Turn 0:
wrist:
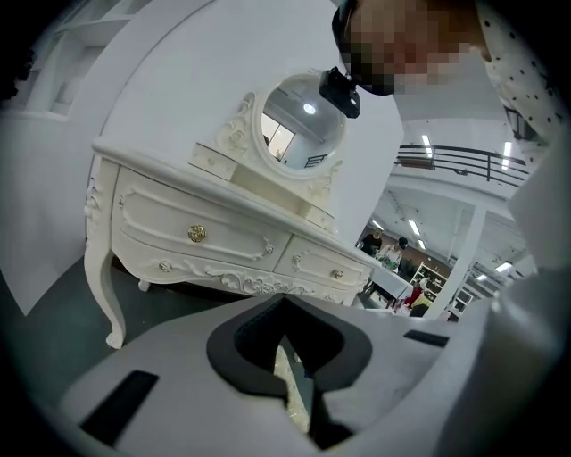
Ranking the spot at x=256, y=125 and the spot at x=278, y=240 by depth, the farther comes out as the spot at x=256, y=125.
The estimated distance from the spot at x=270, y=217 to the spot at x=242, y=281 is 175 millimetres.
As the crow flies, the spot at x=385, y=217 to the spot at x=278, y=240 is 5727 millimetres.
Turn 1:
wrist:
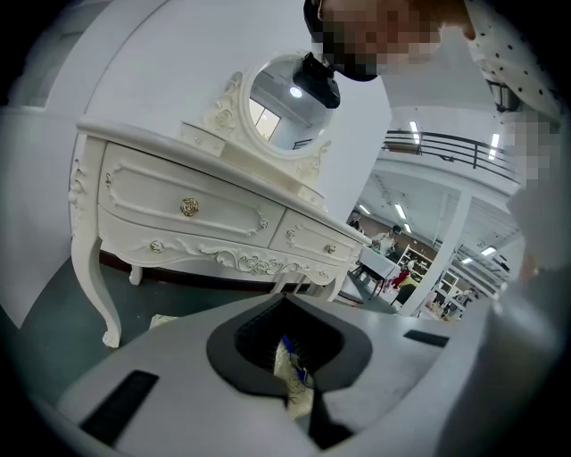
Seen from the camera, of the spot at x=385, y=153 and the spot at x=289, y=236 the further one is the spot at x=385, y=153.
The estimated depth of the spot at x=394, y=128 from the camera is 3175 millimetres.
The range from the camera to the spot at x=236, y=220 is 273 millimetres.
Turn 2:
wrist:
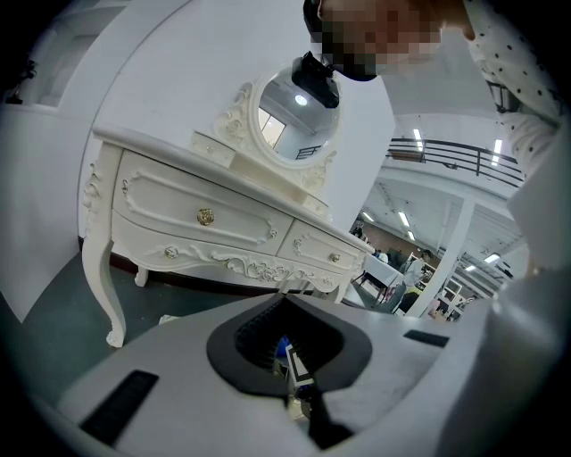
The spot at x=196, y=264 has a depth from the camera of 262 millimetres.
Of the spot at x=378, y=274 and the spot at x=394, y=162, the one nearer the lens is the spot at x=378, y=274.
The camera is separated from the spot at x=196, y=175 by 193 millimetres.
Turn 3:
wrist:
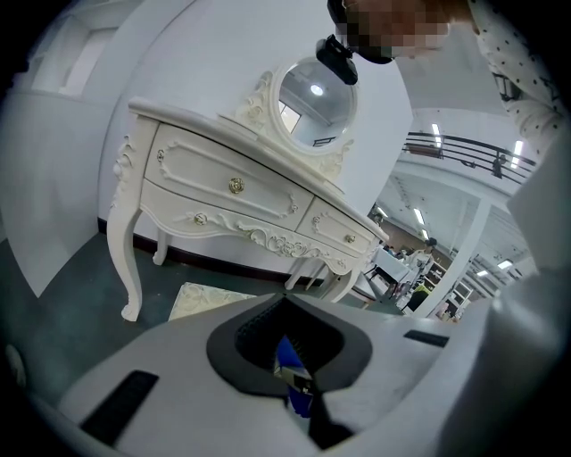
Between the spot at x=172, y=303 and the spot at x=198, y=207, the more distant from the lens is the spot at x=172, y=303.
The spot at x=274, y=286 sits 1002 millimetres from the camera.
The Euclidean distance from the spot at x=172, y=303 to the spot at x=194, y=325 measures 754 millimetres.
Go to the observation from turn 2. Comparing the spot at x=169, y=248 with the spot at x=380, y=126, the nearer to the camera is the spot at x=169, y=248.
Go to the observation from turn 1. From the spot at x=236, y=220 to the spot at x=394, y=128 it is 5883 millimetres.
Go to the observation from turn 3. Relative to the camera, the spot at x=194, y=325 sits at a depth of 57 millimetres.
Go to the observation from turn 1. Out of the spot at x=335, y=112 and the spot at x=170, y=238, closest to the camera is the spot at x=170, y=238.
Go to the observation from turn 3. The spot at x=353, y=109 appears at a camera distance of 609 millimetres.
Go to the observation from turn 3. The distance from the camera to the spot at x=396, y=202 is 4013 millimetres.
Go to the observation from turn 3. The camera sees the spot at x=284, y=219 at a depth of 356 millimetres.
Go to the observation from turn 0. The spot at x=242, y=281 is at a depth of 310 millimetres.
